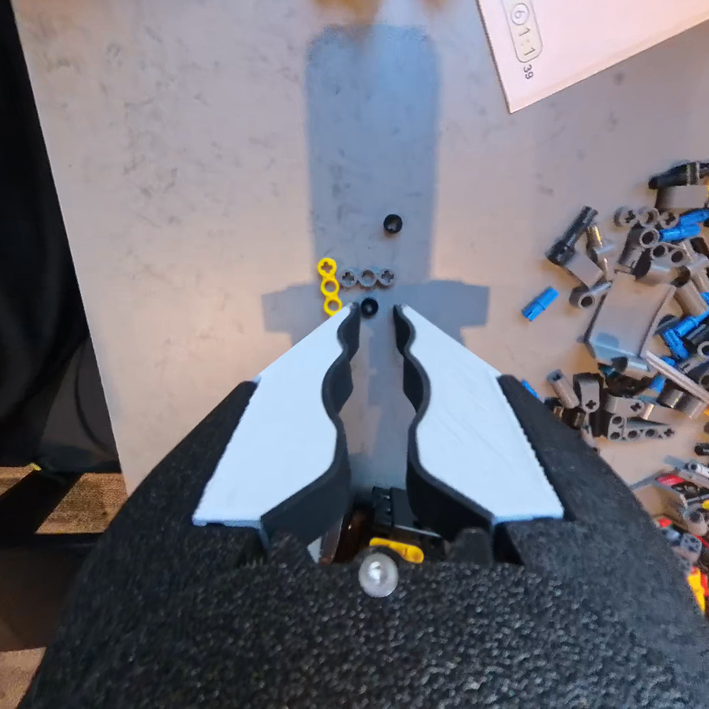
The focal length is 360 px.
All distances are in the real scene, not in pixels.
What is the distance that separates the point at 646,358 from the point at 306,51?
0.181m

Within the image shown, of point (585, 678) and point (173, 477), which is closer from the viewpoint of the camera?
point (585, 678)

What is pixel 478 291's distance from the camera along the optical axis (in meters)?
0.150

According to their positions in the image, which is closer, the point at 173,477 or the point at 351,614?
the point at 351,614

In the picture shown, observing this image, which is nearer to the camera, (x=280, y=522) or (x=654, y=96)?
(x=280, y=522)

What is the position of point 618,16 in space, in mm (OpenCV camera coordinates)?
(92, -117, 114)

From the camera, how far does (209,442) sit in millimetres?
80

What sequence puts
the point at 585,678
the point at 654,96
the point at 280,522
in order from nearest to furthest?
1. the point at 585,678
2. the point at 280,522
3. the point at 654,96

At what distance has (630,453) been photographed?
17.0cm

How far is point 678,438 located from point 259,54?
245 millimetres

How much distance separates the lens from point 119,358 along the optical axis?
170mm

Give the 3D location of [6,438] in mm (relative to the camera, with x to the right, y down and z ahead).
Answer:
(-246, 59, 279)

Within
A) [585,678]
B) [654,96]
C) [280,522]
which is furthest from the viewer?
[654,96]

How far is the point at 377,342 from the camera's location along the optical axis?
16.0cm

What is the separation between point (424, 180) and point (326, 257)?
49 mm

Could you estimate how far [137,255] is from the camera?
0.154 meters

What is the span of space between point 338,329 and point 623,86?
5.38 inches

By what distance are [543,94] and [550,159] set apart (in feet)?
0.073

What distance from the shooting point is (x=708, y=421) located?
0.161 m

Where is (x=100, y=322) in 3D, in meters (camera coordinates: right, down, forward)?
(-0.109, -0.014, 0.165)

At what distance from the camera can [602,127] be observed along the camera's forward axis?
0.413ft

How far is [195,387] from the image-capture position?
0.566ft

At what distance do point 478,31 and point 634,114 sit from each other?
6.5 centimetres
